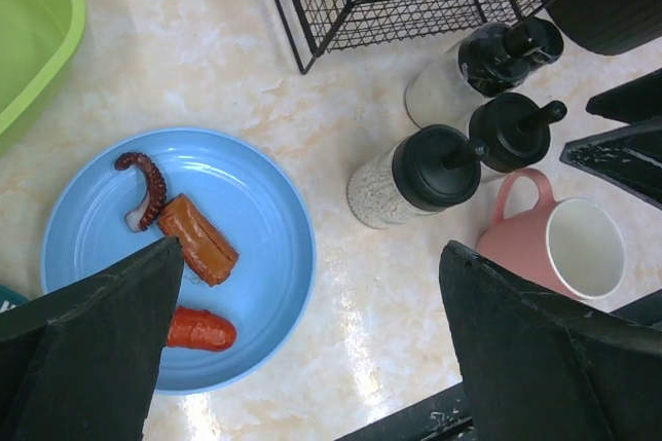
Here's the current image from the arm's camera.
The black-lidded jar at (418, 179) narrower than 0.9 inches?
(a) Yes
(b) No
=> (b)
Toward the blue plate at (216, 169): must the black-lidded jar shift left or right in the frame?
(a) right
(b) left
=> (b)
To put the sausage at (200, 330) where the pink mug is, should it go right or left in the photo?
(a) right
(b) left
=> (a)
